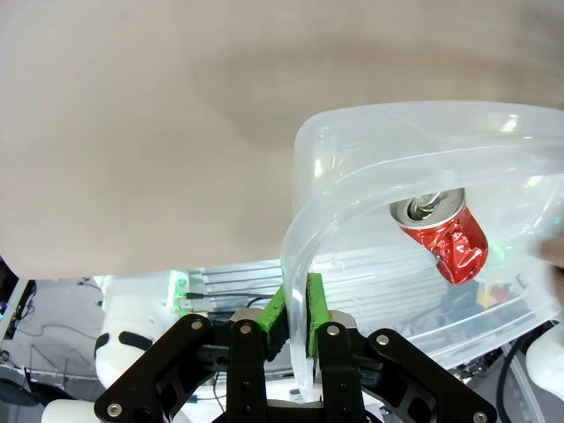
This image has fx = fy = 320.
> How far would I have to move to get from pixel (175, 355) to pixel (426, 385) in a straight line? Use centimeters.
8.4 centimeters
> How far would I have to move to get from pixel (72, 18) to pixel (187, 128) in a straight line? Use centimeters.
16.2 centimeters
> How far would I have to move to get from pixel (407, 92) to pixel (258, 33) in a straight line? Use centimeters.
16.0 centimeters
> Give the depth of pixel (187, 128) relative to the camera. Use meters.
0.294 meters
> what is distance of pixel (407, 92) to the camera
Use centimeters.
29.4 centimeters
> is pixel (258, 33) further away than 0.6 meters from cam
no
